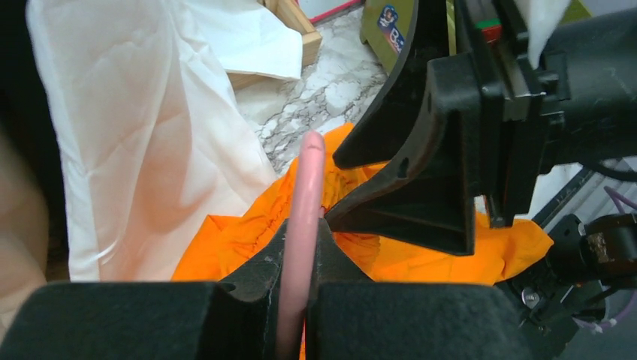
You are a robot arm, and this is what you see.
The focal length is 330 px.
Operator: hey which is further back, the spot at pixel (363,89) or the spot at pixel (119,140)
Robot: spot at pixel (363,89)
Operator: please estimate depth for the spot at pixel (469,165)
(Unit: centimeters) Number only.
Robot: 11
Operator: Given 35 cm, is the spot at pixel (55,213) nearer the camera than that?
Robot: yes
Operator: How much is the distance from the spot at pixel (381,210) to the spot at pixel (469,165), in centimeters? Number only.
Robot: 6
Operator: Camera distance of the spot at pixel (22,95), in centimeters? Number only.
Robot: 16
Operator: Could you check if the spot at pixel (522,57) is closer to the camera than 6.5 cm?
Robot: no
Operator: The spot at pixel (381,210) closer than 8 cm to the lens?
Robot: no
